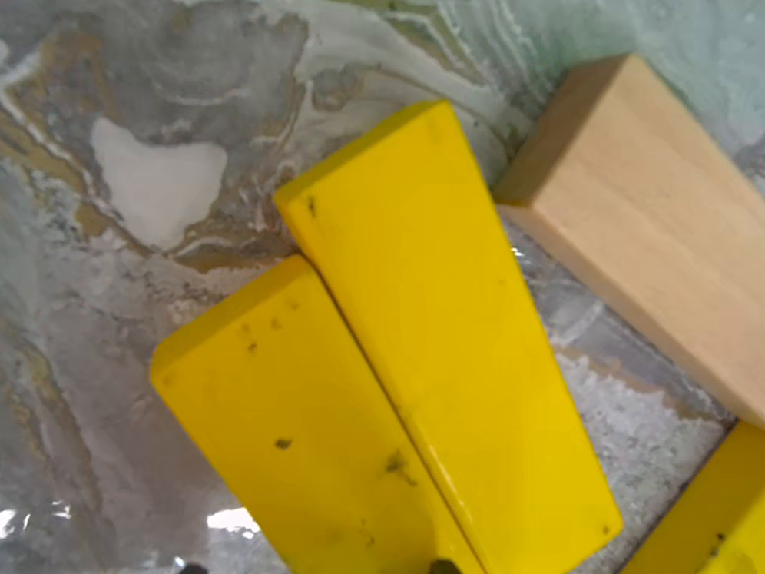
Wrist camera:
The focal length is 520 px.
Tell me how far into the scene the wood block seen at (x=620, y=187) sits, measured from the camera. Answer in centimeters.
8.9
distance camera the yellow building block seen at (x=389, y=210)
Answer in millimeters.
80
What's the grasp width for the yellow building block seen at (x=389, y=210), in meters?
0.029
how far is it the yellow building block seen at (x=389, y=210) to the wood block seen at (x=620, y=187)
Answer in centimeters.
4.2
